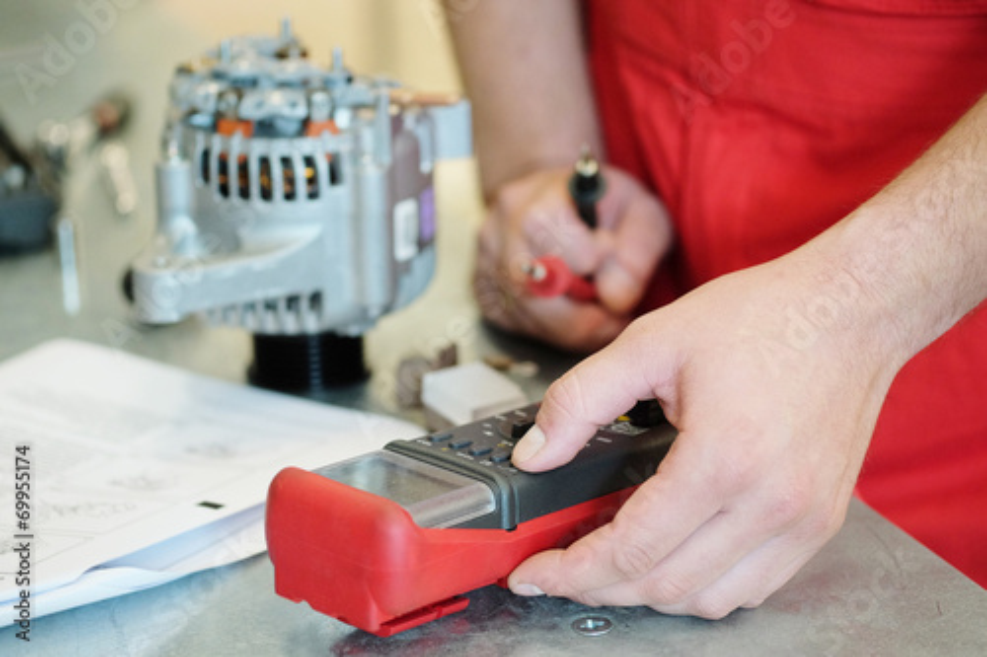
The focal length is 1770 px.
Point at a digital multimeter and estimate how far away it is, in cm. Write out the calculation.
Location: (445, 515)
Endpoints: (275, 567), (670, 444)
Span in the image = sqrt((670 - 275)^2 + (567 - 444)^2) = 414 px
True span ≈ 15.1 cm
Distance = focal length * true span / span in the image = 1770 * 15.1 / 414 = 64.6 cm
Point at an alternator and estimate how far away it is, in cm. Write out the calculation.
Location: (293, 196)
Endpoints: (166, 322), (391, 81)
Span in the image = sqrt((391 - 166)^2 + (322 - 81)^2) = 330 px
True span ≈ 15.4 cm
Distance = focal length * true span / span in the image = 1770 * 15.4 / 330 = 82.6 cm
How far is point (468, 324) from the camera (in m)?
0.993
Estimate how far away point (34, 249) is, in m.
1.077
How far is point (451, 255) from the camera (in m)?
1.124
